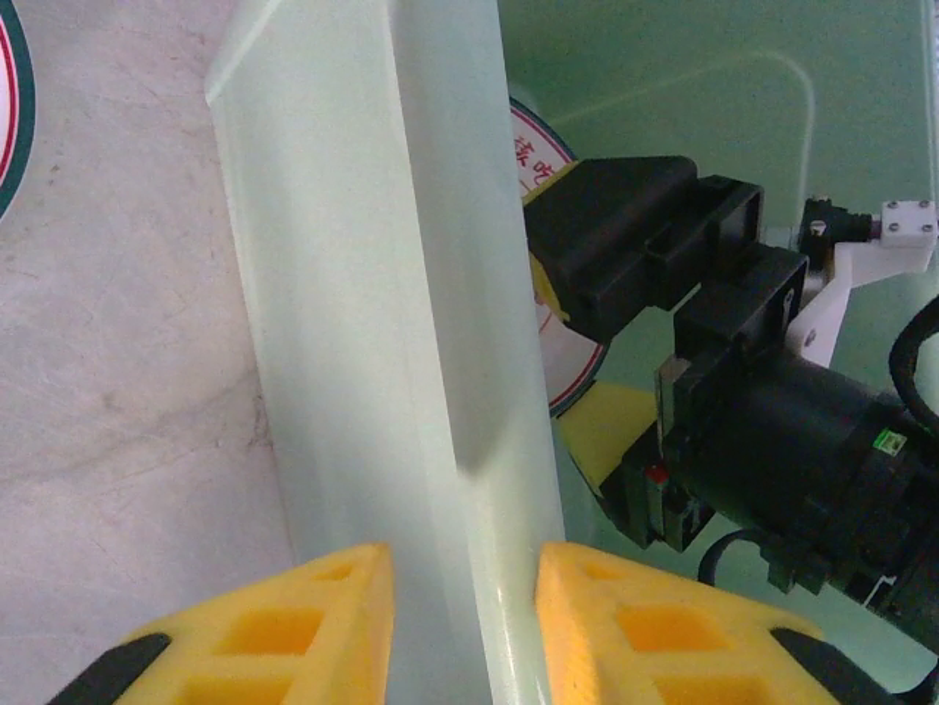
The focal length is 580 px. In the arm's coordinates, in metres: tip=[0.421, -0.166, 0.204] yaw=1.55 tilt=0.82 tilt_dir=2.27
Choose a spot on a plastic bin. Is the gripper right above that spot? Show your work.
Plastic bin: at (382, 338)
Going straight down, the gripper lands at: (466, 572)
Offset right in the picture ~ 0.015 m (measured parallel to the ground, though from here the point appears left of the landing spot)
Offset up in the picture ~ 0.041 m
Picture right, in the arm's axes = (cos(yaw), sin(yaw)) = (cos(1.55), sin(1.55)) = (0.021, 1.000)
Picture up, in the arm's axes = (-sin(yaw), cos(yaw)) = (-1.000, 0.021)
Move = offset right * picture right + offset up * picture up = 0.015 * (0.021, 1.000) + 0.041 * (-1.000, 0.021) = (-0.041, 0.016) m
Target = tip + move = (0.421, -0.166) + (-0.041, 0.016) = (0.380, -0.150) m
Length of the move = sqrt((-0.041)**2 + 0.016**2) = 0.044 m
Lined up (within 0.02 m)? 0.044 >= 0.02, so no
